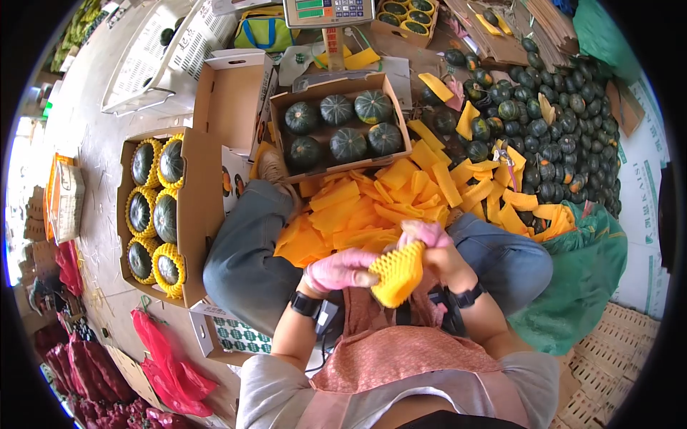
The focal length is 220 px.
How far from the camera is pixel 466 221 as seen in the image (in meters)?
0.59

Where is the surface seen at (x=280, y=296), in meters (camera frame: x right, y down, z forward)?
(-0.104, 0.142, 0.365)

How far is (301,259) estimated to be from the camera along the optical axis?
2.045 feet

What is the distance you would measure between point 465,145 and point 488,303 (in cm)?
57.1

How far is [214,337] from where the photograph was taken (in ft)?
2.40

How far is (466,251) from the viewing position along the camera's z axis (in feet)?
1.75

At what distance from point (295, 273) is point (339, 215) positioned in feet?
0.72

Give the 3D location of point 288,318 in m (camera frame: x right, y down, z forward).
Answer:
(-0.088, 0.176, 0.346)

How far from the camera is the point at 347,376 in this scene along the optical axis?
20.3cm

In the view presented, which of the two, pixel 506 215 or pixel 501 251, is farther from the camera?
pixel 506 215

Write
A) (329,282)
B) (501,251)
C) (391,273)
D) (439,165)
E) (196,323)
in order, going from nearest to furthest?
(391,273), (329,282), (501,251), (439,165), (196,323)

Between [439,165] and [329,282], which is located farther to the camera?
[439,165]

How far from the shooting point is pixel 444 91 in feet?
1.96

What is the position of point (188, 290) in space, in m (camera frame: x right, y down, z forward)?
(-0.285, 0.138, 0.326)

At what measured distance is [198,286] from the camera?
13.79 inches

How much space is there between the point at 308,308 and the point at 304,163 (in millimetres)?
371

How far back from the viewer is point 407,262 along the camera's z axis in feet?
0.94

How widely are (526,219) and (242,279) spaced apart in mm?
909

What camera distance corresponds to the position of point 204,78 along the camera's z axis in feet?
1.82

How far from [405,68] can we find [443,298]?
783mm

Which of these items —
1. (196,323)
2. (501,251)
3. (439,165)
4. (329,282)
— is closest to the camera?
(329,282)

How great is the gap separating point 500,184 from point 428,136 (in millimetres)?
324
